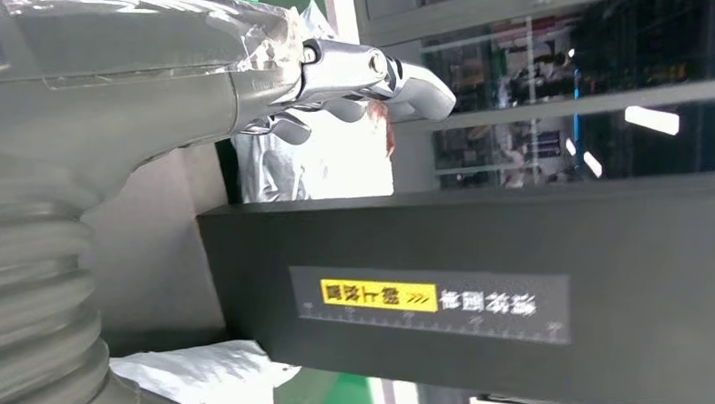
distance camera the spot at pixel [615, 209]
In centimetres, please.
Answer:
21.1
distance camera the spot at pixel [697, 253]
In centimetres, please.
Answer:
20.2
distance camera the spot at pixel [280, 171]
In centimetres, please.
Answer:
39.2
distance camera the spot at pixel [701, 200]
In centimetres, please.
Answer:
19.6
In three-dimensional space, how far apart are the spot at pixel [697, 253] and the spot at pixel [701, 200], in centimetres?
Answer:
2.8
